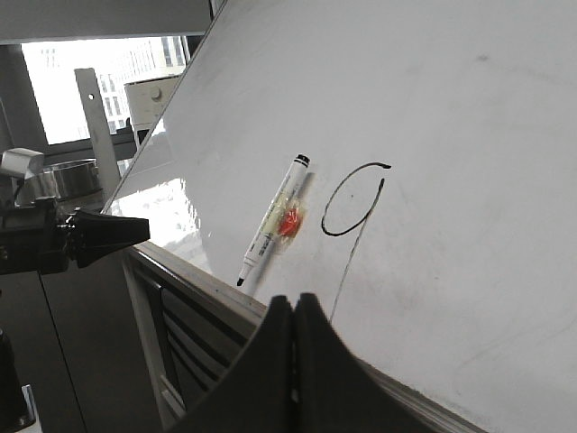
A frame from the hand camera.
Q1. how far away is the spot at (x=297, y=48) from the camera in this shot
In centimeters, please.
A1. Approx. 61.5 cm

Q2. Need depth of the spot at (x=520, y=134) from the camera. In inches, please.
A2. Approx. 12.1 in

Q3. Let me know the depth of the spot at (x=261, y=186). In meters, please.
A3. Approx. 0.511 m

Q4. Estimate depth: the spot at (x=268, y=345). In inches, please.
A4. Approx. 3.4 in

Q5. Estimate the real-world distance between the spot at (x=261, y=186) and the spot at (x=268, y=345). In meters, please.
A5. Approx. 0.429 m

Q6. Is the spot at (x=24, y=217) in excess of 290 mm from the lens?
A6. Yes

